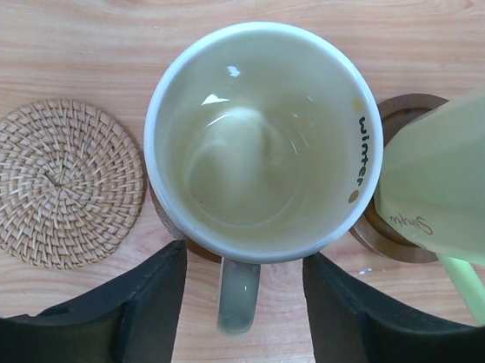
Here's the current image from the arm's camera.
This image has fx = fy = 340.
Input: The whitish-green cup @ x=262, y=139: how wide? In centimetres, please. Return JSON.
Output: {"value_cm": 8.0}
Input: What's the distance to the empty tan woven coaster @ x=57, y=193 from the camera position? In centimetres, please. Return JSON.
Output: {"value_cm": 19.9}
